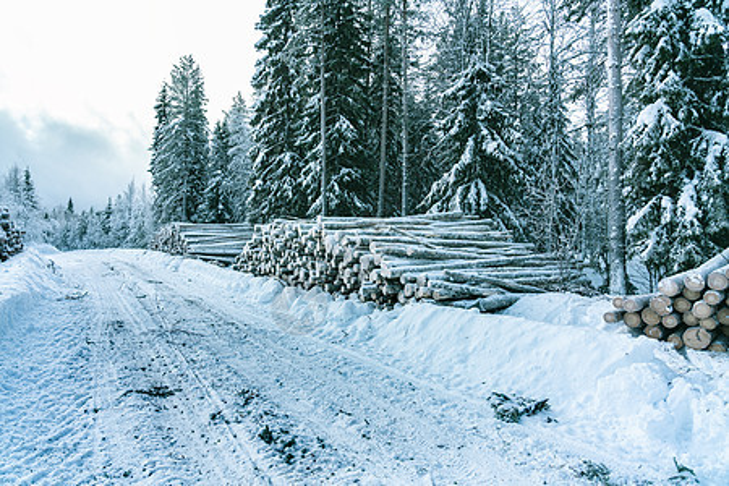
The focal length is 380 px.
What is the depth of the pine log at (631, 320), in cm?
459.4
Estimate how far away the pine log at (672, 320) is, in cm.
428.1
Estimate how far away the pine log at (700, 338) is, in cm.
405.9
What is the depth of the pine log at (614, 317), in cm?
481.2
